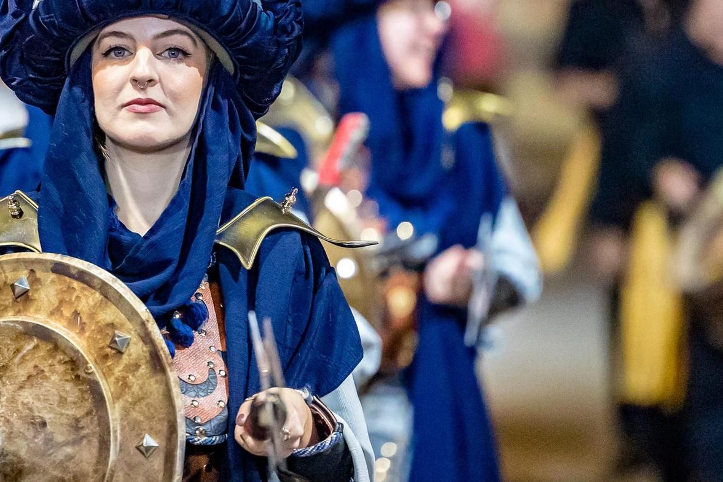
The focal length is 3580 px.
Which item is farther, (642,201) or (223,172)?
(642,201)

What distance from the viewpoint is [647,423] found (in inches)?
625

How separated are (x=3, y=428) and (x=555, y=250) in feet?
42.6

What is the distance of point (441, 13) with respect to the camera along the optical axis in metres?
9.81

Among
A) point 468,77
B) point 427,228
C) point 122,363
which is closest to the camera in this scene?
point 122,363

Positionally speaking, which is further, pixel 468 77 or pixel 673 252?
pixel 468 77

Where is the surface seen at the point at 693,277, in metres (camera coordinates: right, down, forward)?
(1.28, 0.14, 13.82)

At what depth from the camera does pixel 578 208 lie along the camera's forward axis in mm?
18003

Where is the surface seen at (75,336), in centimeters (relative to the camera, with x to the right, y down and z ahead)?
(-40, 13, 502)

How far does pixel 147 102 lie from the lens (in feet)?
17.4

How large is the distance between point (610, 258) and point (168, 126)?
11105mm

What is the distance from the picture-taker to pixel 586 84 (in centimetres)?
1770

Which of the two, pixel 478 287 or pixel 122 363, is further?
pixel 478 287

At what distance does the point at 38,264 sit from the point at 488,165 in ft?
14.8

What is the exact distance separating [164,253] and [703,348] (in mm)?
9052

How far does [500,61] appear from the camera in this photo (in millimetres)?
31790

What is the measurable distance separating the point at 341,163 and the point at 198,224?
372 centimetres

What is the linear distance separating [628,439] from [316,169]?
307 inches

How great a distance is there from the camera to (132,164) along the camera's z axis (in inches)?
216

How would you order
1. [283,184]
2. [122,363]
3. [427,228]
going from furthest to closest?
1. [427,228]
2. [283,184]
3. [122,363]

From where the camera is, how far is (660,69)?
600 inches

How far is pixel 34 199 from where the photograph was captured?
5.45 meters

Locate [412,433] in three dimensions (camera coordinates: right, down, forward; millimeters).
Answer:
(133, 504, 9374)
